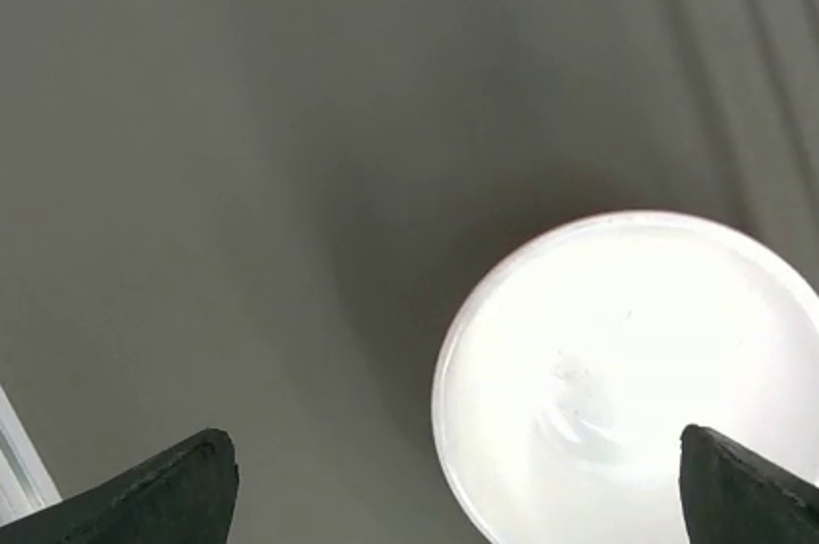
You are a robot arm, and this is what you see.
Hey, is the white bowl at column 643, row 398 within 30 centimeters of your fingertips right now? (yes/no) yes
